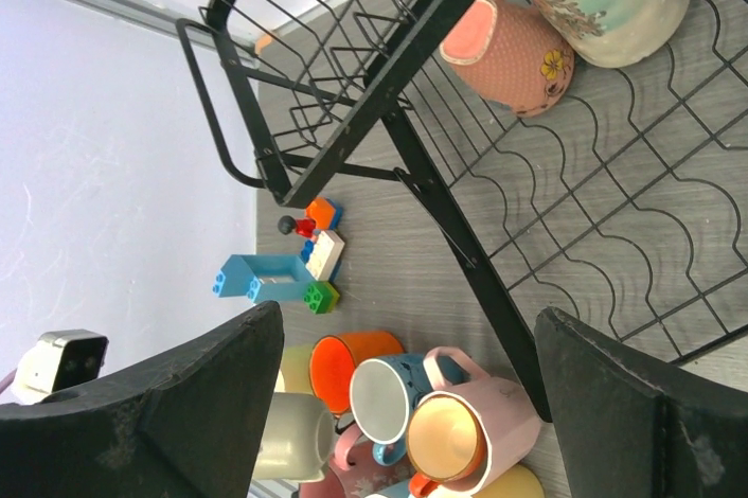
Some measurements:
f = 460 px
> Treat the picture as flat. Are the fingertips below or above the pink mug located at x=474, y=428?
Above
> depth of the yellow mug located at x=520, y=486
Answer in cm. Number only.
41.2
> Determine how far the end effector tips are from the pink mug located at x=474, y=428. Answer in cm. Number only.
23.8
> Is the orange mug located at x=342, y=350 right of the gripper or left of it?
left
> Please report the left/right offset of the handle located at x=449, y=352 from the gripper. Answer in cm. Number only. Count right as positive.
+3.3
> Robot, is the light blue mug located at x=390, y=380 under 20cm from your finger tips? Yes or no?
No
